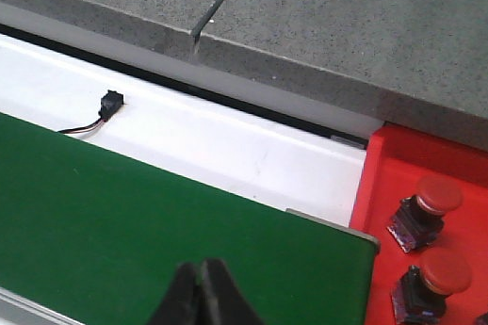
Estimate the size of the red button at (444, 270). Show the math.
Physical size ≈ 3.6 cm
Edges: (421, 270), (471, 270)
Apparent size = 471 − 421 = 50 px
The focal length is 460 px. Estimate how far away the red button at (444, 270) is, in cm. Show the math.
Depth = focal length × physical size ÷ apparent size = 460 × 3.6 ÷ 50 = 33.1 cm
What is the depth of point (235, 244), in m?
0.36
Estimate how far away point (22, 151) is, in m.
0.41
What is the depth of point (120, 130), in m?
0.53
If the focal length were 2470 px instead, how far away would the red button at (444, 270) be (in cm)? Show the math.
Depth = focal length × physical size ÷ apparent size = 2470 × 3.6 ÷ 50 = 177.8 cm
